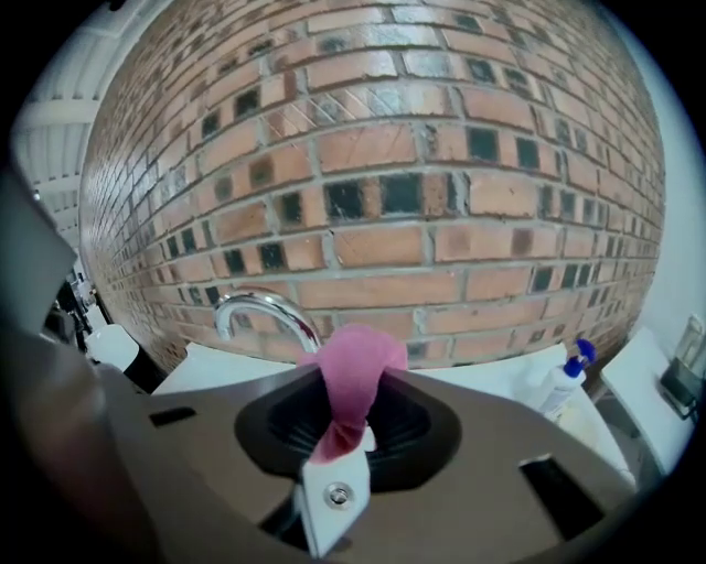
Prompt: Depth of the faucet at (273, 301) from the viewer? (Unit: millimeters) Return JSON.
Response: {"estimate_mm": 157}

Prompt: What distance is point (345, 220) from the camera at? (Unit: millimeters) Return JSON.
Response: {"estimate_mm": 197}

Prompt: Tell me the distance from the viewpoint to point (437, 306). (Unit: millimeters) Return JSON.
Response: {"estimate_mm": 226}

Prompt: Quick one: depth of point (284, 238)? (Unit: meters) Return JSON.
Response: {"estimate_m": 0.216}

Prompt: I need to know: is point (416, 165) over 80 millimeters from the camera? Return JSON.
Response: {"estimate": true}

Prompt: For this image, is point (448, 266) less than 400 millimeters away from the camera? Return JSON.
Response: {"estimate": true}

